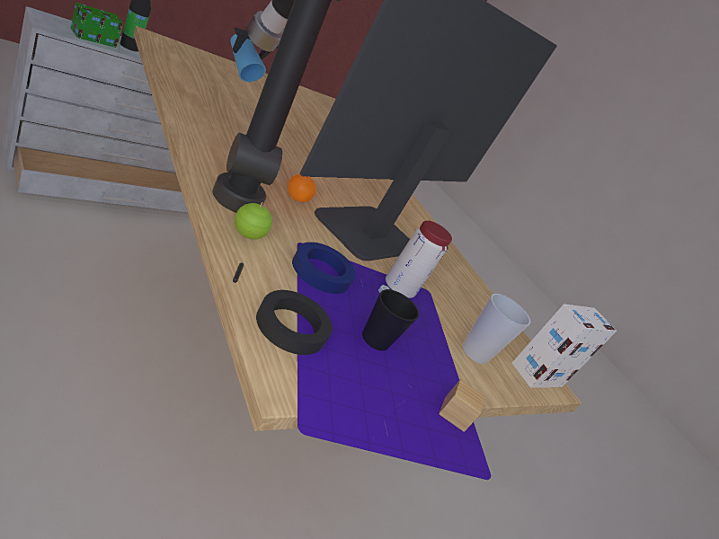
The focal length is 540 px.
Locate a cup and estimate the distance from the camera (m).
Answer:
(246,58), 1.295 m

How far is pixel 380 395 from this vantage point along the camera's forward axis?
79.0 cm

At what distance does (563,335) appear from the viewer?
96.8 centimetres

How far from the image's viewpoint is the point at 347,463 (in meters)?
1.484

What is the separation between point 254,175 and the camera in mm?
975

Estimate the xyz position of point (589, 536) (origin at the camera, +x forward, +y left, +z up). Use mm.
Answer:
(1717, -725, -844)

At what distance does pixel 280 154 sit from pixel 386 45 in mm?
275

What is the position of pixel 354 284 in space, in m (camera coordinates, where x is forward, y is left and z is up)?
(0.999, 0.009, -0.027)

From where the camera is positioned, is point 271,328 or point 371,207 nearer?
point 271,328

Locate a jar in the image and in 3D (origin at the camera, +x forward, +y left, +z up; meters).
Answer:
(419, 259), at (0.996, -0.110, 0.019)

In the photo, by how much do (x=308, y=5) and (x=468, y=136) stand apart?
0.468m

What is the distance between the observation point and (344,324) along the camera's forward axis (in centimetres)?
88.6

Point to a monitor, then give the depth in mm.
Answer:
(414,107), 983 mm

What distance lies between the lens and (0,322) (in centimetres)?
131.4

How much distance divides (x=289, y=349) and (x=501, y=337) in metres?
0.392

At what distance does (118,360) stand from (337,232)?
2.319 ft

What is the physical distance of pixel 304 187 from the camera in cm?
112.2

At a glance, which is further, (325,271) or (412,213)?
(412,213)

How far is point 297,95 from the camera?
5.738 feet

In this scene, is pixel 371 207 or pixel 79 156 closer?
pixel 371 207
